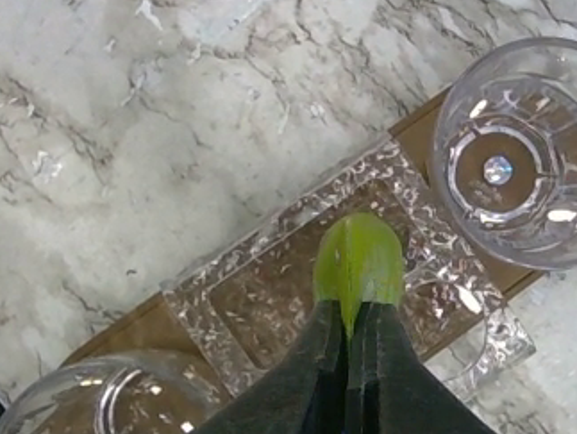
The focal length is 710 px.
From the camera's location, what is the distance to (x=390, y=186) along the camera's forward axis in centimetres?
25.0

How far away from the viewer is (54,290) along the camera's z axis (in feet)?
1.210

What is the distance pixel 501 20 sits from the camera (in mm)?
357

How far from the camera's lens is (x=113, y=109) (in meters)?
0.369

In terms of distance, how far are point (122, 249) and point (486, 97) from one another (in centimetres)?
19.9

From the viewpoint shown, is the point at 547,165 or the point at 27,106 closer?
the point at 547,165

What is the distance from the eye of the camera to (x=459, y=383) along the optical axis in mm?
250

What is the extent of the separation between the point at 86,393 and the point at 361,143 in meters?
0.176

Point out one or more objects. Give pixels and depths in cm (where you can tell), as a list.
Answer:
- lime green tube [358,261]
- textured tumbler [259,295]: 25.7 cm

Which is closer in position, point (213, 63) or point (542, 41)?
point (542, 41)

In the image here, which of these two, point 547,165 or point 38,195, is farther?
point 38,195

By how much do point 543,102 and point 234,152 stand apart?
15.6 centimetres

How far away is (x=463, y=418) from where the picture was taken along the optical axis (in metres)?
0.082

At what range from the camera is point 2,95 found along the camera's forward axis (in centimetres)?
37.3

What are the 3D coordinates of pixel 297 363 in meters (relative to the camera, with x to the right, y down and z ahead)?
(0.002, 0.022, 0.106)

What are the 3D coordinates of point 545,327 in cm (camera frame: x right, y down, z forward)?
(13.3, 5.8, 35.1)

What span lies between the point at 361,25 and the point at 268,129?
0.072 m

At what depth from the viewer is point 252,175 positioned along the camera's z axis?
14.30 inches
